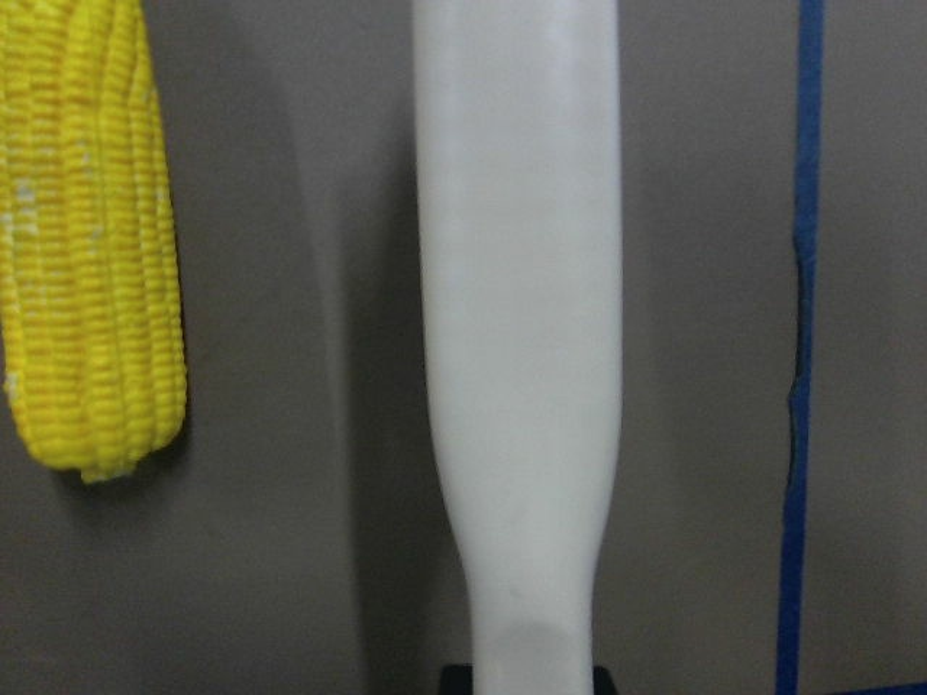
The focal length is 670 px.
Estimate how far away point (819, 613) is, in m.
0.292
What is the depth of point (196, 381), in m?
0.249
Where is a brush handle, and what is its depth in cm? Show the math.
Pixel: (522, 319)
Edge pixels: (424, 348), (621, 345)
Apparent span = sqrt((621 - 424)**2 + (348 - 345)**2) = 197 px
True span ~ 3.5 cm
Depth = focal length * true span / apparent span = 670 * 3.5 / 197 = 11.9 cm
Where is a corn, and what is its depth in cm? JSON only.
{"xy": [94, 245], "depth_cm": 19.5}
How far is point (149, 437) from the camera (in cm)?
21.3
